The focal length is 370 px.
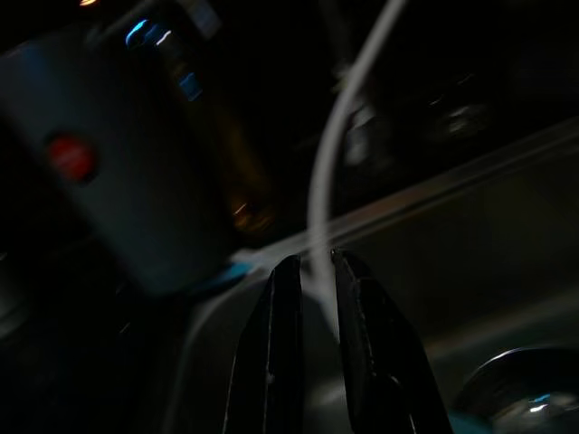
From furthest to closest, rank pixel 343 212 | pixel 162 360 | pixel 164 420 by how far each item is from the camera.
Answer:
pixel 343 212 > pixel 162 360 > pixel 164 420

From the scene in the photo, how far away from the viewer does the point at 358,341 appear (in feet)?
0.229

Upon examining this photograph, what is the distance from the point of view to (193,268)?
0.358 meters

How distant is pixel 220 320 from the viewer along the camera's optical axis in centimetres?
37.7

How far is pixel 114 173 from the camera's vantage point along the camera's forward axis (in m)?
0.310

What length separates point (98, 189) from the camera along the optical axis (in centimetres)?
31.2

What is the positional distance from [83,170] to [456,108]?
1.277ft

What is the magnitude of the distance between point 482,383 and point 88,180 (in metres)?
0.425

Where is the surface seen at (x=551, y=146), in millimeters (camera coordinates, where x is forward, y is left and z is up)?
(383, -274, 69)

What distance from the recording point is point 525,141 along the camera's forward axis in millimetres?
396

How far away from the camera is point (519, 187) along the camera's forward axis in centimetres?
37.9

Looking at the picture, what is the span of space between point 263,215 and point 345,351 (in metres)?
0.360

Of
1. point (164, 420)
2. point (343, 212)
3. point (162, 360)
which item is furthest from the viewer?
point (343, 212)

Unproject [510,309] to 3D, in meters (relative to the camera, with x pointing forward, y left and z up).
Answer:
(0.430, -0.260, -0.114)

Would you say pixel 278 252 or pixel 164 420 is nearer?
pixel 164 420

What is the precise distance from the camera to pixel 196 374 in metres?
0.345

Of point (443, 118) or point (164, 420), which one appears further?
point (443, 118)

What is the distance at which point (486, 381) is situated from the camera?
37.7cm

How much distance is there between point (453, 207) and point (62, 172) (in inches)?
14.37

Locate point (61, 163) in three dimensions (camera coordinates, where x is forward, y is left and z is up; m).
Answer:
(0.295, 0.184, 0.040)

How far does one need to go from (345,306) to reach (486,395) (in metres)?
0.378

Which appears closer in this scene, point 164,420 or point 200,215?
point 164,420

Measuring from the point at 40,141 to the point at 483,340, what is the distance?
48.5cm
